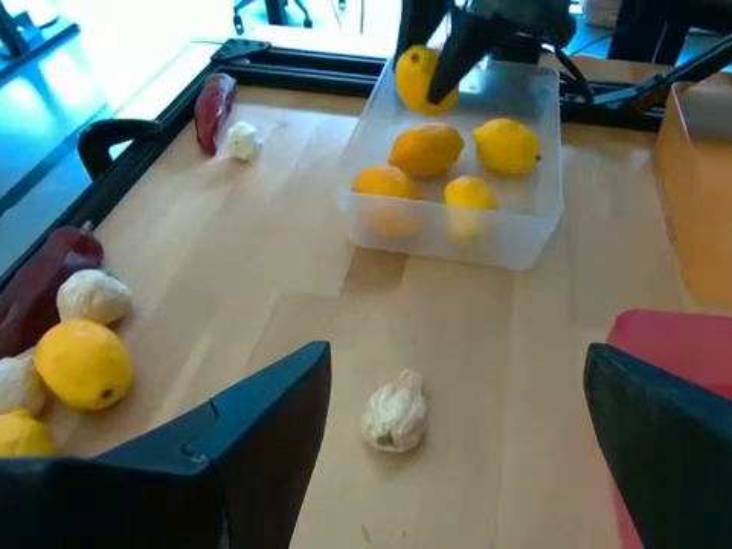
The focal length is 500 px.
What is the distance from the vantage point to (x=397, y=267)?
1.389 ft

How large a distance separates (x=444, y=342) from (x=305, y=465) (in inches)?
11.30

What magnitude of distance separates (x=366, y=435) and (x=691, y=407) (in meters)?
0.257

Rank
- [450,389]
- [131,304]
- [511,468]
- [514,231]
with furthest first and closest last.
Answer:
[131,304] → [514,231] → [450,389] → [511,468]

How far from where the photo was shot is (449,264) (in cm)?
42.3

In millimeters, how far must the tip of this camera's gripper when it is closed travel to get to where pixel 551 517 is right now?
235

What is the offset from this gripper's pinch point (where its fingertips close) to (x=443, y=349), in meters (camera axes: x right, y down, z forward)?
(0.037, 0.036, 0.259)

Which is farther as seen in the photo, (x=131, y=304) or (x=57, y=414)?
(x=131, y=304)

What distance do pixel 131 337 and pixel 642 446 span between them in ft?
1.262

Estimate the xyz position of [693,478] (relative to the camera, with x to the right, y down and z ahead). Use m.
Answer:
(0.047, 0.029, 0.066)

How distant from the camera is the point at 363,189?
423 mm

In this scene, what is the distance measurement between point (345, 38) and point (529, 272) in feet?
1.524

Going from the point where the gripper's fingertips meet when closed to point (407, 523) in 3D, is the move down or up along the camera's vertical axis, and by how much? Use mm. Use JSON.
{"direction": "down", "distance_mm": 128}

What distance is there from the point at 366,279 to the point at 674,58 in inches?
27.66

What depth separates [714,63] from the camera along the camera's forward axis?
0.474 meters

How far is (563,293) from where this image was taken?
1.295 feet

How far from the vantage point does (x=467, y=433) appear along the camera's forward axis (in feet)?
1.058

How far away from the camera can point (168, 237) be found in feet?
1.522

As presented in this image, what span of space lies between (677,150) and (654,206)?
56 millimetres

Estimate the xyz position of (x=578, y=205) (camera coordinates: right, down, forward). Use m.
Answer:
(0.208, -0.068, 0.465)

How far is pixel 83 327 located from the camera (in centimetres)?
34.6

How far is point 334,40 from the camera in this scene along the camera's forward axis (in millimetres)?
693

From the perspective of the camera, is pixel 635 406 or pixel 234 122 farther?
pixel 234 122

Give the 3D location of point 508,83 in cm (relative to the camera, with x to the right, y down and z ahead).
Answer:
(16.3, -21.8, 55.0)

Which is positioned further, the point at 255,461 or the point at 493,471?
the point at 493,471

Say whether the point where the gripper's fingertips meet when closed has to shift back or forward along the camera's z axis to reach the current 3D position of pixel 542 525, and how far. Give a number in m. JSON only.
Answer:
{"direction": "forward", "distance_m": 0.174}

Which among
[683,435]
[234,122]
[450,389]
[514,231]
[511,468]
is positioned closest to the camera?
[683,435]
